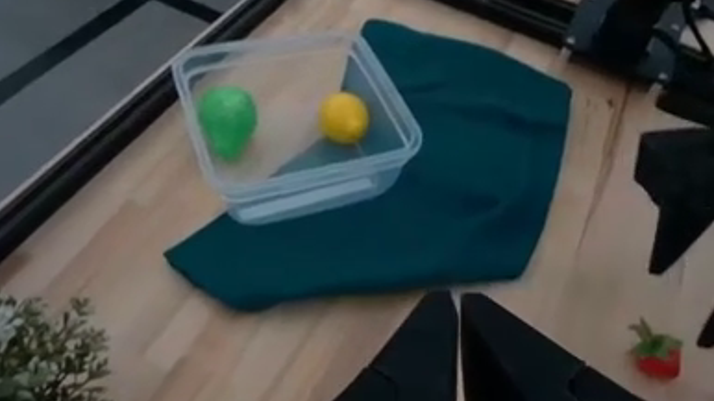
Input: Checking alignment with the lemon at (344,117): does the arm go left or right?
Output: Left
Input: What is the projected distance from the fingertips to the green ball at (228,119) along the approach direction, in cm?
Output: 41 centimetres
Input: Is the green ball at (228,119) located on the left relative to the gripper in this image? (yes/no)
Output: Yes
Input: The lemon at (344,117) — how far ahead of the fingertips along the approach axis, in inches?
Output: 17 inches
